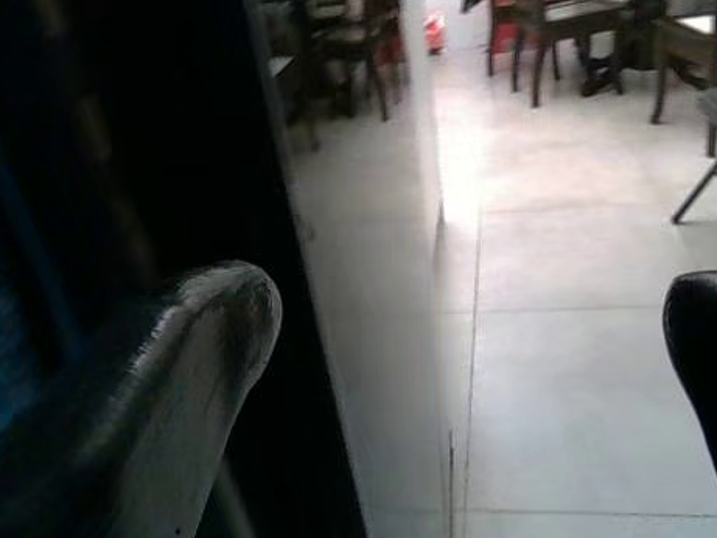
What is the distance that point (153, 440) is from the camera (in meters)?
0.07

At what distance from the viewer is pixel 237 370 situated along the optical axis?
94mm

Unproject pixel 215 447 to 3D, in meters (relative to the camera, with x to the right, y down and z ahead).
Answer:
(-0.019, 0.023, 0.085)

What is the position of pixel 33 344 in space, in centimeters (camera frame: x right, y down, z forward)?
(-11.2, 2.6, 22.6)

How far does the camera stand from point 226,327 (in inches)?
3.38

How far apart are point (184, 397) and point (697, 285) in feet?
0.25

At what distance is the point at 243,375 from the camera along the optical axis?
97 millimetres

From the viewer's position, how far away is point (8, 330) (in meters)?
0.22

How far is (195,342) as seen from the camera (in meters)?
0.08

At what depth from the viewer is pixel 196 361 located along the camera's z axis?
7.7cm

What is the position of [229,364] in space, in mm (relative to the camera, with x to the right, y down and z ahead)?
(-18, 13, 90)

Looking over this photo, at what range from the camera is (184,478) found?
0.07m

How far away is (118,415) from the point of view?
2.52 inches
